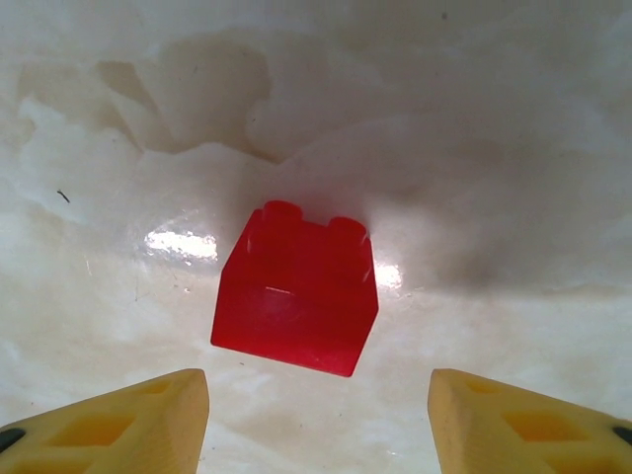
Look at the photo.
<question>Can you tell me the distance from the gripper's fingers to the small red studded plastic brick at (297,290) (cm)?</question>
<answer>Approximately 3.1 cm</answer>
